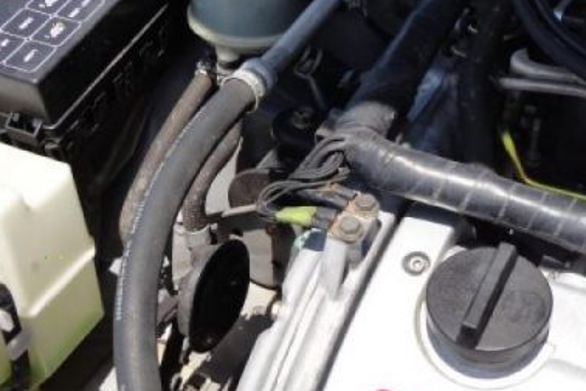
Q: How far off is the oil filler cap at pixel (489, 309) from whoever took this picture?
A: 61.2 cm.
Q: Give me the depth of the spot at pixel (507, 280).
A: 62.5 cm.
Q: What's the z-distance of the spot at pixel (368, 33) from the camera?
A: 85.7 cm.
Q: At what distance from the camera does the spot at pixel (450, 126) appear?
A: 74.3 cm.
